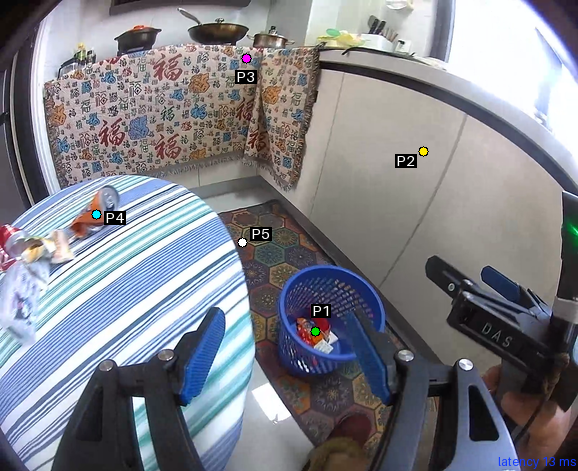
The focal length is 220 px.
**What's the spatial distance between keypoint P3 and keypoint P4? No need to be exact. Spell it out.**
Eighty-eight centimetres

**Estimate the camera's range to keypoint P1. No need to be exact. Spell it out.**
Sixty-two centimetres

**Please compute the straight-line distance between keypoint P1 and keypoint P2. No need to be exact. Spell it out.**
Fifty-eight centimetres

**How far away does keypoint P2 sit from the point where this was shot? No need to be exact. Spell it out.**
Forty-three centimetres

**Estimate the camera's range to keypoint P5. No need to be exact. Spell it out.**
Ninety-two centimetres

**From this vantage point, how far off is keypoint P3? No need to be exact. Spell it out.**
Sixty-seven centimetres

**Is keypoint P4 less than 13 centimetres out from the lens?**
No

